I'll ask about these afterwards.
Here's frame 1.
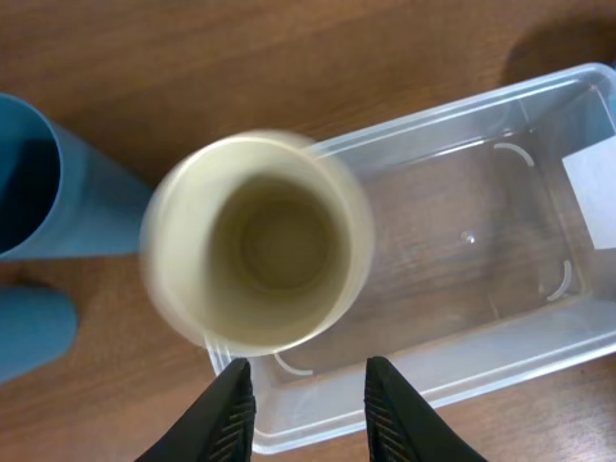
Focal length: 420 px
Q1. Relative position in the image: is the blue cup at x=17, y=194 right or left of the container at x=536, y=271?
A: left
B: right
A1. A

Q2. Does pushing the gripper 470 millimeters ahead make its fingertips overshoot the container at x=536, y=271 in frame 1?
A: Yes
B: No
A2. A

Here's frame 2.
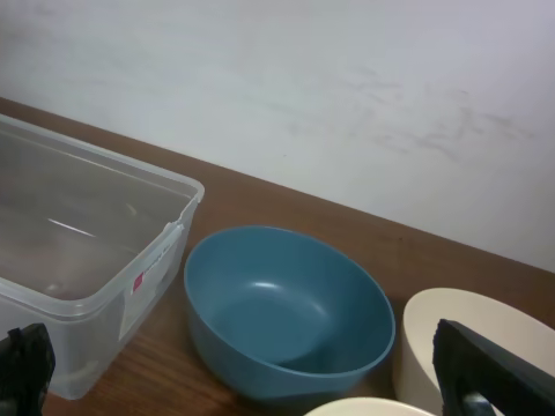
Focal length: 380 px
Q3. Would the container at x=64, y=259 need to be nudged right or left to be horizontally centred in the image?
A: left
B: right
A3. B

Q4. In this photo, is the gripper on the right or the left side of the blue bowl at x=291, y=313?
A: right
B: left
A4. B

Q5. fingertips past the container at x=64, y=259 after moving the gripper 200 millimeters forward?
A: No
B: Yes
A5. A

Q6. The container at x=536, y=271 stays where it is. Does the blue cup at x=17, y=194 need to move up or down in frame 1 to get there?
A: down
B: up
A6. A

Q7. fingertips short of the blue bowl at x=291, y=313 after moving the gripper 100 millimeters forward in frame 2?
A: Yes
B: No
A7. A

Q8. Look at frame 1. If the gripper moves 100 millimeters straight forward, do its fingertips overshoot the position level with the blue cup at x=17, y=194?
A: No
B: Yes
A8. A

